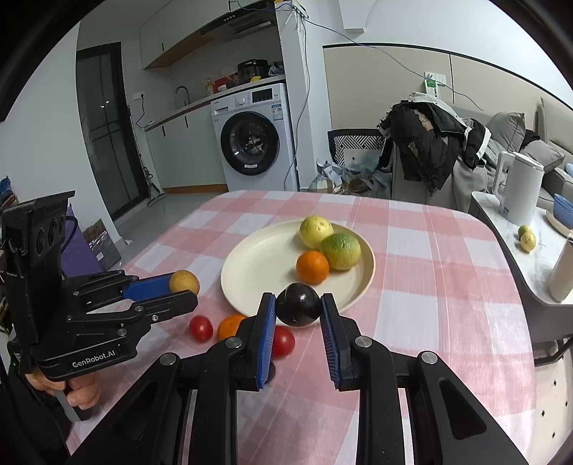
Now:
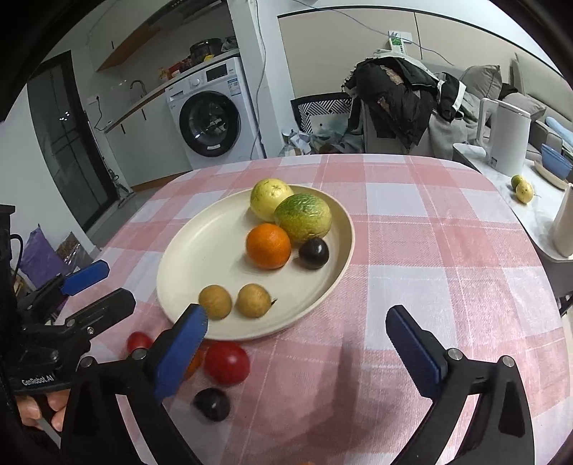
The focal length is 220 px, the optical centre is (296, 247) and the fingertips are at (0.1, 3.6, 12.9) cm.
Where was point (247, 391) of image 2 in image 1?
[288, 364]
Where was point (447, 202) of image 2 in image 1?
[450, 248]
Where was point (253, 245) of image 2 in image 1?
[302, 265]
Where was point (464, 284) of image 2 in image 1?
[450, 310]
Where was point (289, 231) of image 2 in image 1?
[329, 259]
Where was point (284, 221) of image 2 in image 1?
[327, 251]
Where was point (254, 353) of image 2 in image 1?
[296, 339]
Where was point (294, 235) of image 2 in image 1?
[333, 263]
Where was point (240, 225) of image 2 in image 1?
[287, 247]
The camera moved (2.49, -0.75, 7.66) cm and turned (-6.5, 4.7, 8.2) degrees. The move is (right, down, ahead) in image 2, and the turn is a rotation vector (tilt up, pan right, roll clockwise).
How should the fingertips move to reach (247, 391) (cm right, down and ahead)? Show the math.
In image 1: (288, 364)
Lens distortion: too large to triangulate
Depth ≈ 12.5 cm
Right of the camera ≈ -3.3 cm
Down from the camera ≈ 9.9 cm
From the fingertips = (right, down, depth) − fingertips = (-3.3, 9.9, 12.5) − (0.1, 3.6, 12.9) = (-3.4, 6.3, -0.4) cm
Between the fingers? no
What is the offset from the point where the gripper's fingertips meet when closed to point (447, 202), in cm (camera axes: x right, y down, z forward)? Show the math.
In image 1: (450, 248)
Lens distortion: too large to triangulate
Depth ≈ 22.5 cm
Right of the camera ≈ 19.1 cm
Down from the camera ≈ -5.6 cm
From the fingertips = (right, down, depth) − fingertips = (19.1, -5.6, 22.5) − (0.1, 3.6, 12.9) = (19.0, -9.2, 9.6) cm
Between the fingers? no
